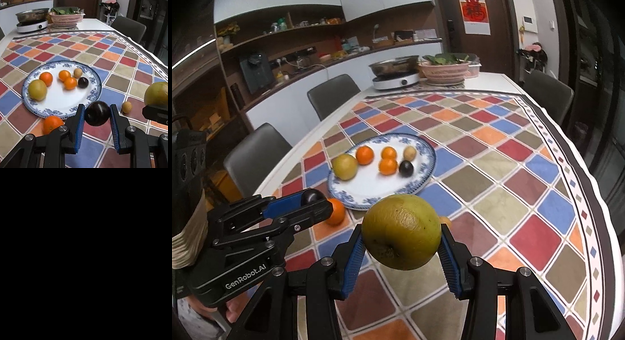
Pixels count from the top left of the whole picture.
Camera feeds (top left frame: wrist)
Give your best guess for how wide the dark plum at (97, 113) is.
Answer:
Approximately 28 millimetres.
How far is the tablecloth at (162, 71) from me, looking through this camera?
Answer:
Approximately 436 millimetres.
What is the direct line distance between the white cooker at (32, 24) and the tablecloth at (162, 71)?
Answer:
Approximately 801 millimetres.
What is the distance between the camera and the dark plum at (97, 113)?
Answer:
Approximately 106 millimetres.
